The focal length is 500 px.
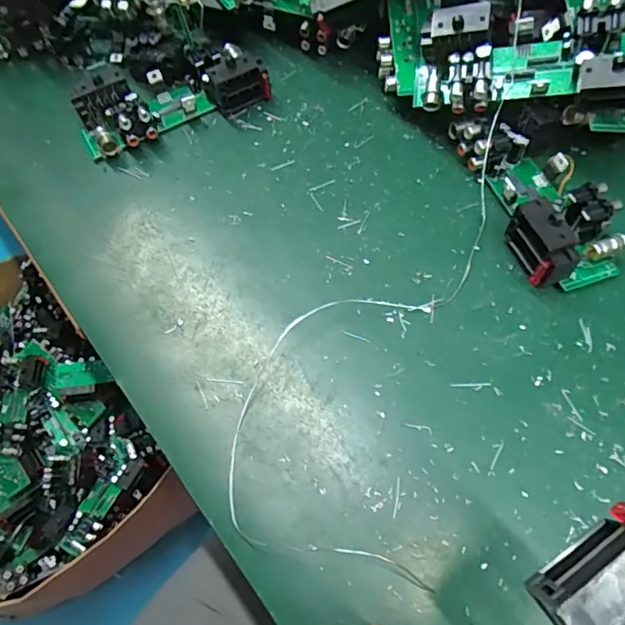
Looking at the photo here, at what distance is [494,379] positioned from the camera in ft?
0.88

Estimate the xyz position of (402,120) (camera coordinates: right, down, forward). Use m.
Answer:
(0.065, -0.139, 0.360)

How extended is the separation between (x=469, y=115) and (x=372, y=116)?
0.07m

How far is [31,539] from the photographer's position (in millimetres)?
678

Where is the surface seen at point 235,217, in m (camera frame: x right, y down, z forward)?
(-0.050, -0.062, 0.325)

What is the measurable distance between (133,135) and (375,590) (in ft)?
1.04

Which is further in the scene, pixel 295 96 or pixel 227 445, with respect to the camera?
pixel 295 96

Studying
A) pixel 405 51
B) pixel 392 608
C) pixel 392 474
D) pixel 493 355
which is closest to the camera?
pixel 392 608

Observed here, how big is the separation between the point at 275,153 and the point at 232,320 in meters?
0.13

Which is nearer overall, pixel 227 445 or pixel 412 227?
pixel 227 445

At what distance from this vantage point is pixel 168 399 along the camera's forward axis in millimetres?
267

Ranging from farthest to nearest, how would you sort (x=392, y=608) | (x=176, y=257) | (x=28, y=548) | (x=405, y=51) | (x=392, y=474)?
(x=28, y=548) → (x=405, y=51) → (x=176, y=257) → (x=392, y=474) → (x=392, y=608)

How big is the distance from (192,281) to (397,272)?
0.410 ft

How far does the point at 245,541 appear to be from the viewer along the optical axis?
230mm

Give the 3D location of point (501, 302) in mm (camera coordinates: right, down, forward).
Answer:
(110, -6, 288)

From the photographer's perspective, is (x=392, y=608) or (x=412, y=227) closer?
(x=392, y=608)

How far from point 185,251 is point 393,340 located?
143 millimetres

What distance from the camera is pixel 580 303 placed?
0.28 meters

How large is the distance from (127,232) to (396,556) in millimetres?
247

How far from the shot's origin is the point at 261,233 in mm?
319

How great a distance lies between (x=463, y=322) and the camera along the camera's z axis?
0.28m

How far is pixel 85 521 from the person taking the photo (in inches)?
25.44

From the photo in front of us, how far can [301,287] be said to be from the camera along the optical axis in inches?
11.79
